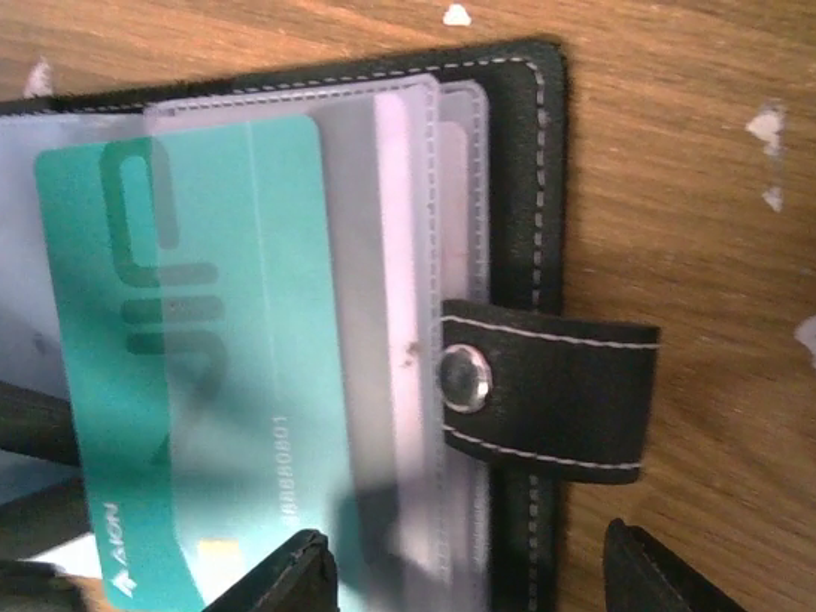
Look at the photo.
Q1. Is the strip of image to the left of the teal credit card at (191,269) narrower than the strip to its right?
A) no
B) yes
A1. B

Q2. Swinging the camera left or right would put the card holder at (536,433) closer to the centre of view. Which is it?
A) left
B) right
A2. B

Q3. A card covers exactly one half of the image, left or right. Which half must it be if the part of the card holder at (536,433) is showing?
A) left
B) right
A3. A

